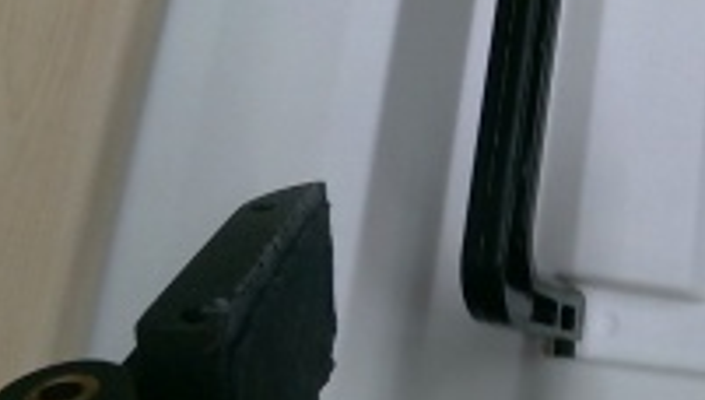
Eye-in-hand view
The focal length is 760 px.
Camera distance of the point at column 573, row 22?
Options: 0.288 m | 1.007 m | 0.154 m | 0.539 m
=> 0.154 m
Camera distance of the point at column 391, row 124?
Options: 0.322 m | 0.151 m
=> 0.151 m
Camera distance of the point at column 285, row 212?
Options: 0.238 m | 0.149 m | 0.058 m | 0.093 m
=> 0.093 m
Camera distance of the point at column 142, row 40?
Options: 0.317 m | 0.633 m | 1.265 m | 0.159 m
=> 0.317 m
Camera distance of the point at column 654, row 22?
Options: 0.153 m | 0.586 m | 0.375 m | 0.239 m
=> 0.153 m
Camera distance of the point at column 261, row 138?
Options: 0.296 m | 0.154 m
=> 0.154 m
